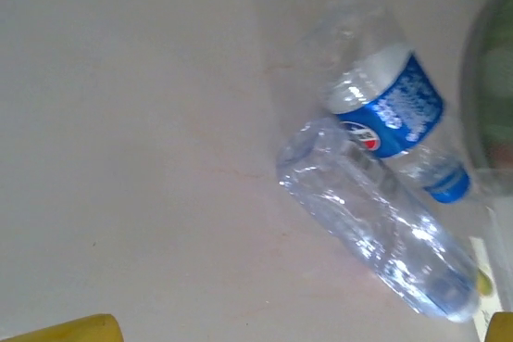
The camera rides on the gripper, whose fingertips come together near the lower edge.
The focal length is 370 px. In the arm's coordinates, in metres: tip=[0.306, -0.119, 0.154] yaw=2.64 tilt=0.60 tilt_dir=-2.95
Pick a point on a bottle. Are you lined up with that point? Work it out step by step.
Bottle: at (343, 183)
Where the gripper would land, going straight down: (194, 240)
Error right in the image ≈ 0.070 m
Error up in the image ≈ 0.033 m
Image right, in the arm's axes = (cos(yaw), sin(yaw)) = (cos(2.64), sin(2.64)) = (-0.877, 0.481)
Image up, in the arm's axes = (-sin(yaw), cos(yaw)) = (-0.481, -0.877)
Move = error right × image right + error up × image up = 0.070 × (-0.877, 0.481) + 0.033 × (-0.481, -0.877) = (-0.077, 0.005) m
New position = tip + move = (0.306, -0.119) + (-0.077, 0.005) = (0.229, -0.114) m
Distance to move = √((-0.077)² + 0.005²) = 0.077 m
Lined up (within 0.02 m)? 0.077 ≥ 0.02, so no
